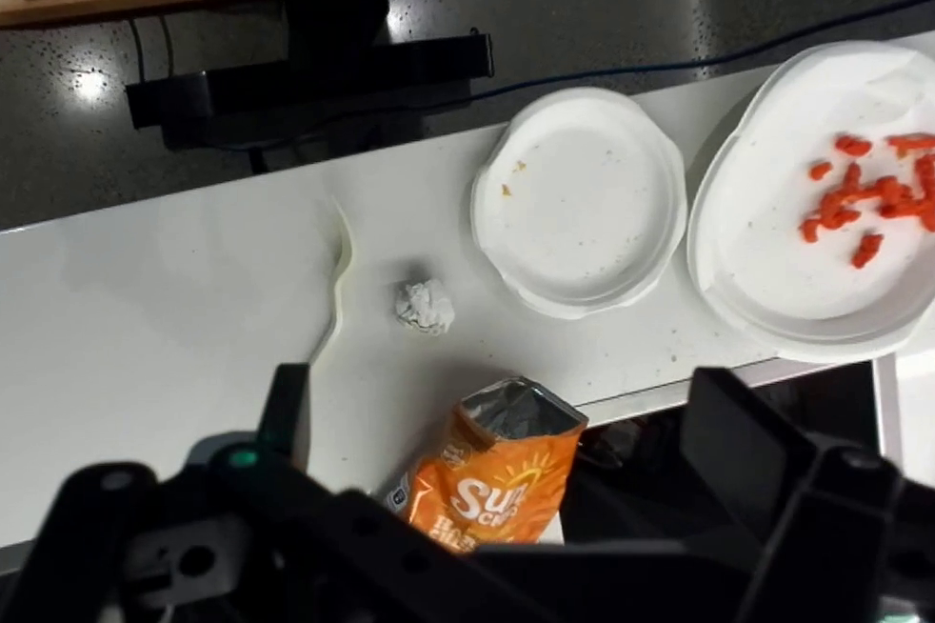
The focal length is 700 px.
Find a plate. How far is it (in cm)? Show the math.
Pixel: (576, 210)
Endpoints: (503, 279), (659, 131)
Span in the image = √((659 - 503)² + (279 - 131)²) = 215 px
Real span ≈ 14.1 cm
Depth = focal length · real span / span in the image = 700 · 14.1 / 215 = 45.9 cm
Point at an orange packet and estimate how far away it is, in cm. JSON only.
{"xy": [479, 491], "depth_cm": 41.1}
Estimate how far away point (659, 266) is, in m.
0.471
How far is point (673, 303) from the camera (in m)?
0.492
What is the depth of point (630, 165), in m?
0.472
